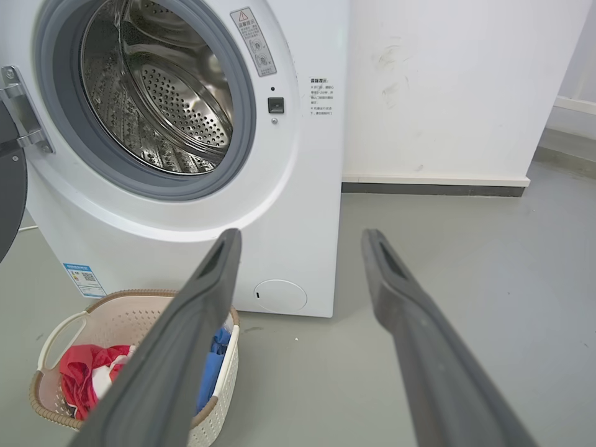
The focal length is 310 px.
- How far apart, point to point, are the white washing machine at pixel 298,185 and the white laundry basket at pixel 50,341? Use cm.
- 47.9 centimeters
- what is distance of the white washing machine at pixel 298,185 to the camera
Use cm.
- 48.9 centimeters
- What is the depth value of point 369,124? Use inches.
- 40.3 inches
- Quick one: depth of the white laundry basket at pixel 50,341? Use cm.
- 48.7 centimeters
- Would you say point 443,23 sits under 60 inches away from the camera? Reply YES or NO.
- YES
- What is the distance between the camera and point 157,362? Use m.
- 0.066 meters
